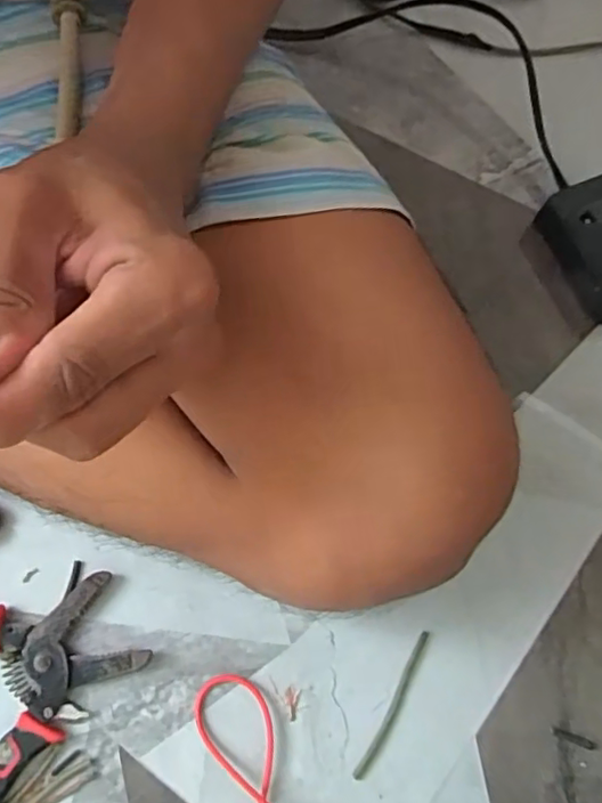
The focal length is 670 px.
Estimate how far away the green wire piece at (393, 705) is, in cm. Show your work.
Opposite edges: (429, 632), (358, 780)
Real size ≈ 8.2 cm
Size in the image = sqrt((429 - 358)^2 + (780 - 632)^2) = 164 px
Depth = focal length * real size / size in the image = 670 * 8.2 / 164 = 33.5 cm
